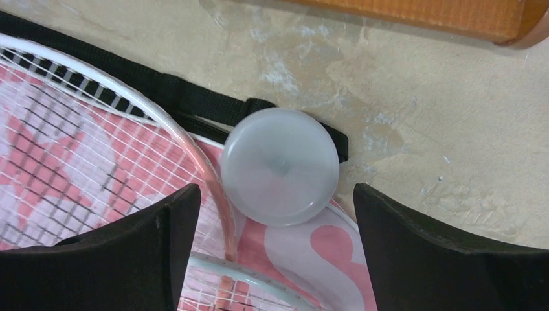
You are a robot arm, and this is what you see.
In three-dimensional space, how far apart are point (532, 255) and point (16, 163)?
Roughly 9.0 inches

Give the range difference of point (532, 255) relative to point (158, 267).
Roughly -2.1 inches

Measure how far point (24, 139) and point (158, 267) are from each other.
Roughly 5.2 inches

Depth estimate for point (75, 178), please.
Roughly 6.5 inches

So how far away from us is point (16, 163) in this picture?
Roughly 6.4 inches

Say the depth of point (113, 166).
Roughly 6.5 inches

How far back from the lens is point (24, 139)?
Roughly 6.4 inches

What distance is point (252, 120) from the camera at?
Roughly 6.0 inches

